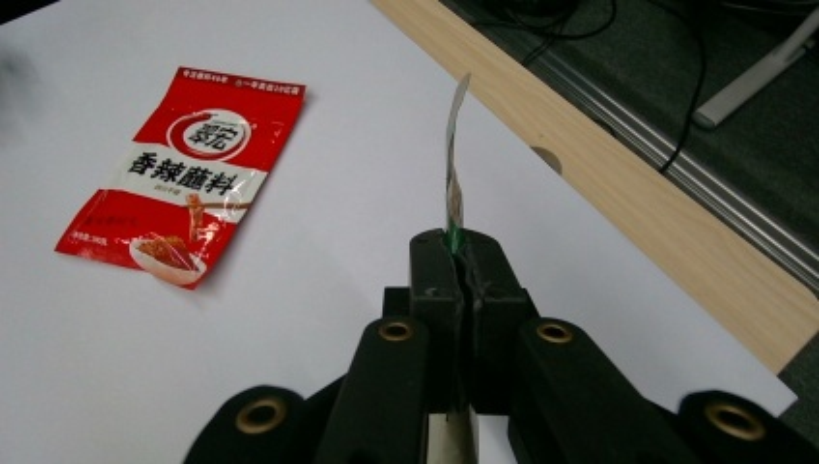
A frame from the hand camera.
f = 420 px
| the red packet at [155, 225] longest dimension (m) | 0.219 |
